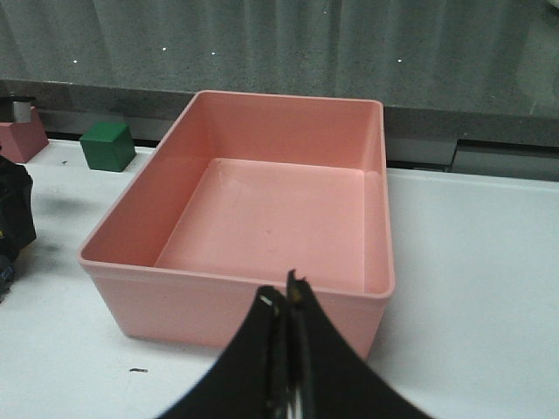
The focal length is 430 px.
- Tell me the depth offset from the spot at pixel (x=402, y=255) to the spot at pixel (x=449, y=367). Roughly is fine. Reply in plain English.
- That's about -4 in.
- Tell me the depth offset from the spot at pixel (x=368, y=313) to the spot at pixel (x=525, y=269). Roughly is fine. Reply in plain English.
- That's about 6 in.
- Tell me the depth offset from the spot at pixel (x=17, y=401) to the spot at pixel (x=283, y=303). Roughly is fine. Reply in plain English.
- That's about -10 in.
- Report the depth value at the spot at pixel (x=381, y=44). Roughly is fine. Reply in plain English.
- Looks like 28 in.
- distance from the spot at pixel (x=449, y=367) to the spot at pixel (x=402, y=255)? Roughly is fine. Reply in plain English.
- Looks like 5 in.
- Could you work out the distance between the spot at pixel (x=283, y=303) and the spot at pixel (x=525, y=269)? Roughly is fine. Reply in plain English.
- 17 in
